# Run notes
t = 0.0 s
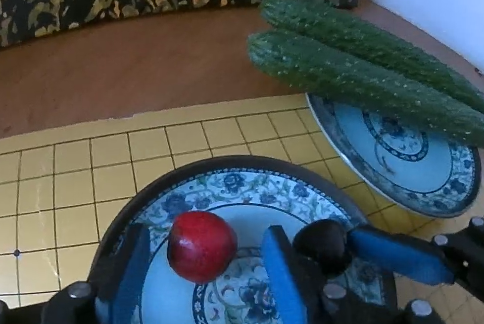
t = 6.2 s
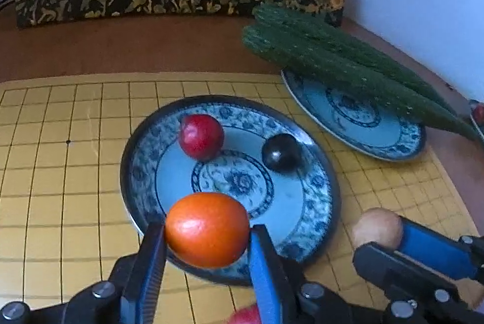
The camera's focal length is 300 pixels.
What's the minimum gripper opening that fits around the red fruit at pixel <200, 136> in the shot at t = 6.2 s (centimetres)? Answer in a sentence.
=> A gripper closing on the red fruit at pixel <200, 136> in the shot at t = 6.2 s needs an opening of about 3.0 centimetres.
